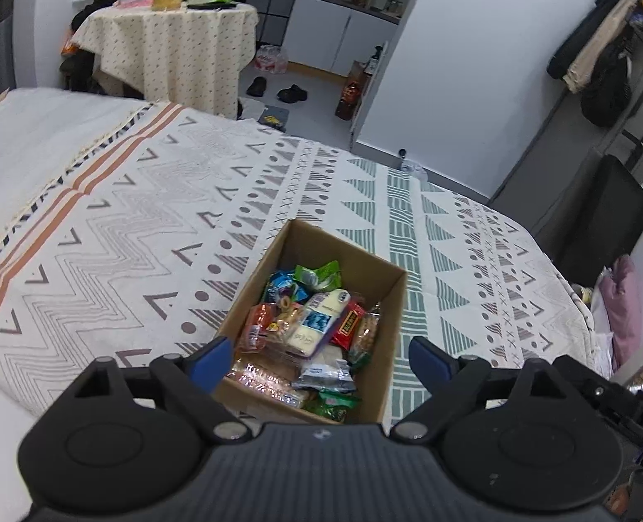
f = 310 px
distance from the open brown cardboard box located at (391, 317) to the patterned cream bedspread located at (138, 221)?
(a) 103 millimetres
(b) 386 millimetres
(c) 199 millimetres
b
i need the depth for point (569, 196)
(a) 256 millimetres
(b) 411 millimetres
(c) 659 millimetres
c
How far would I have to move to get from point (569, 196) to point (295, 414) in a straight line?
(a) 908 millimetres
(b) 222 millimetres
(c) 449 millimetres
a
Let me know how far beyond point (504, 471) the open brown cardboard box located at (391, 317) sits along the viewing direction.
(a) 1355 millimetres
(b) 291 millimetres
(c) 2925 millimetres
(d) 628 millimetres
b
So how far away from us is the patterned cream bedspread located at (138, 221) in this picture?
(a) 1691 millimetres
(b) 833 millimetres
(c) 410 millimetres
(d) 202 millimetres
c
Is point (412, 136) set back farther from the camera than point (357, 411)?
(a) Yes
(b) No
a
